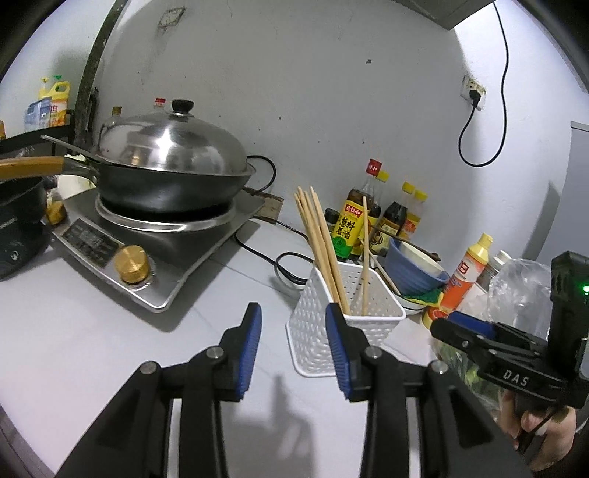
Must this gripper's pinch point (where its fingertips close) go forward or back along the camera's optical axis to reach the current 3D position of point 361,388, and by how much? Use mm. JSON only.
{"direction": "back", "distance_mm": 65}

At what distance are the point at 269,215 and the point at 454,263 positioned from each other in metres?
0.64

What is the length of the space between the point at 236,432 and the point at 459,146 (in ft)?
2.36

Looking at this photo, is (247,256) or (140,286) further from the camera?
(247,256)

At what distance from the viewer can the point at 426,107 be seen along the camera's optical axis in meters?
0.45

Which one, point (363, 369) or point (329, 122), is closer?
point (363, 369)

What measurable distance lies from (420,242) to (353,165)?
0.32 meters

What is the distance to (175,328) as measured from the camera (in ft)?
0.82

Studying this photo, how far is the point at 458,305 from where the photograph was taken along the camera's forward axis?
1.198ft

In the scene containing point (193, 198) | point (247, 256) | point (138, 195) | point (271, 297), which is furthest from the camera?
point (247, 256)

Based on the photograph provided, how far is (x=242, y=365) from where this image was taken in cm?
7.5

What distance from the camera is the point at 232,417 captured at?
7.06 inches

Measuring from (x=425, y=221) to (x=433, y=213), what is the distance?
3.8 centimetres

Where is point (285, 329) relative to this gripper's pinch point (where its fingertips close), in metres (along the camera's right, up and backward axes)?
(-0.009, -0.081, -0.186)

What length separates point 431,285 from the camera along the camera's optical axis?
0.39 meters

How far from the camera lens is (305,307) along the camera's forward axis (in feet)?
0.88

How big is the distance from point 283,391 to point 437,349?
325 millimetres

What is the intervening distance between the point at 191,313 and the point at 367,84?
0.65 m

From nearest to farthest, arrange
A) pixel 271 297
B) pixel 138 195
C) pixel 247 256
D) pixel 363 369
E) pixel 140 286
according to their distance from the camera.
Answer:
pixel 363 369 → pixel 140 286 → pixel 138 195 → pixel 271 297 → pixel 247 256

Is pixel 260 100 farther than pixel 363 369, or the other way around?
pixel 260 100

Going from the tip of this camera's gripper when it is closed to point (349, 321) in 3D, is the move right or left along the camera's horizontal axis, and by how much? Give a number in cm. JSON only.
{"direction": "right", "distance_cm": 5.6}

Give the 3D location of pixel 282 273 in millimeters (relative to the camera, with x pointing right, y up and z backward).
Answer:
(-16, -41, -409)

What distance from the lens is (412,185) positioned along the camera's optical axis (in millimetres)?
552

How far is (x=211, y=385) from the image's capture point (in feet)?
0.20

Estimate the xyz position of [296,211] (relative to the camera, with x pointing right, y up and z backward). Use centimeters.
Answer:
(1.4, 11.1, -63.6)

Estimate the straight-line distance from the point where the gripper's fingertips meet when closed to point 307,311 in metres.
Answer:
0.14

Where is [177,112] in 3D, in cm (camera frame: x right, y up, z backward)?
(-19.9, 24.1, -30.2)
